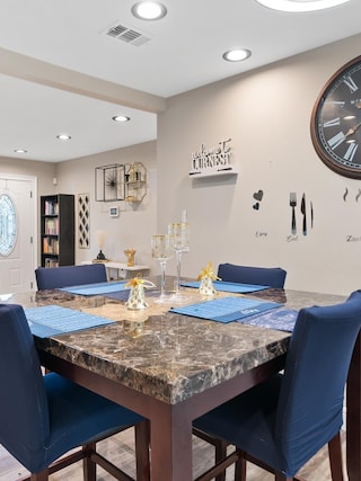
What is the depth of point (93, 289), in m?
1.995
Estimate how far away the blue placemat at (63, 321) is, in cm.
134.3
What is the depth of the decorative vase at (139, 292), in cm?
154.0
